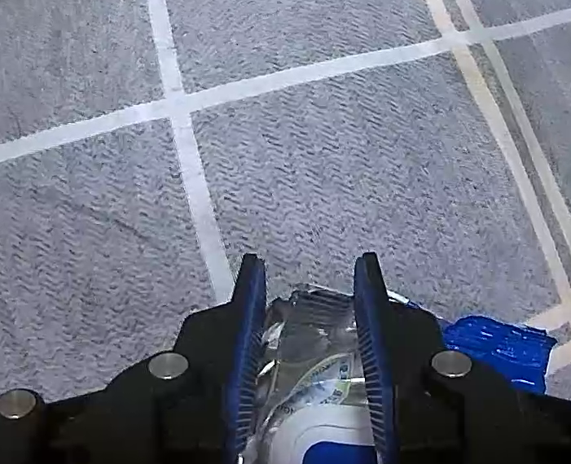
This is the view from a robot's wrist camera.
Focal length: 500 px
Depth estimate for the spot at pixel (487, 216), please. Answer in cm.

Approximately 17.2 cm.

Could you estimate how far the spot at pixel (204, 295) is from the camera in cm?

15.8 cm or so.

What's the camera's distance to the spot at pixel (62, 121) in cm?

Approximately 16.8 cm.

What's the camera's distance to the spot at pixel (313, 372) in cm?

I'd estimate 13.1 cm.

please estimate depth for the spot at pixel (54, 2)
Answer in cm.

Estimated at 18.0 cm.

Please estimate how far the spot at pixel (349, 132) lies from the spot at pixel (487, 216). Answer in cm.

They're about 6.0 cm apart.

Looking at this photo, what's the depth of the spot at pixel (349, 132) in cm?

Estimated at 17.6 cm.

